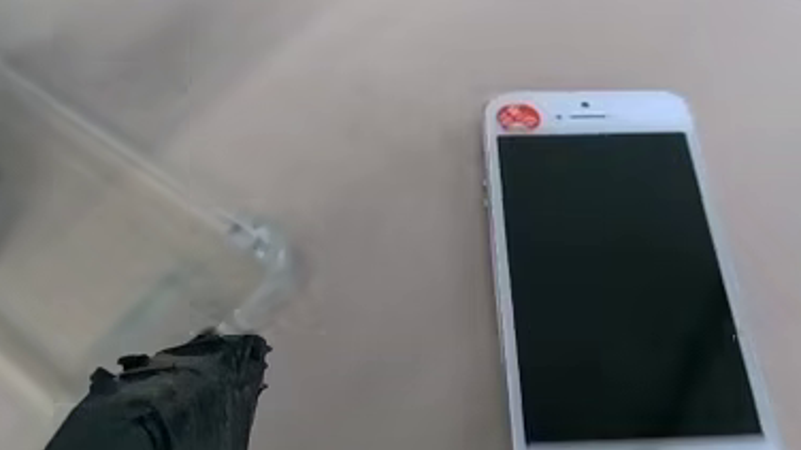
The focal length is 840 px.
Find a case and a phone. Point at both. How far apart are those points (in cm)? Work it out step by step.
Case: at (82, 237), depth ≈ 20.4 cm
Phone: at (623, 299), depth ≈ 19.1 cm
Offset in the image plane ≈ 13.0 cm
Depth offset = 20.4 - 19.1 = 1.3 cm
Distance = √(offset in the image plane² + depth offset²) = √(13.0² + 1.3²) = 13.1 cm
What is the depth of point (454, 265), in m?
0.201
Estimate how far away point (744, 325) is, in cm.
18.8
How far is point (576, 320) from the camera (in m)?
0.188
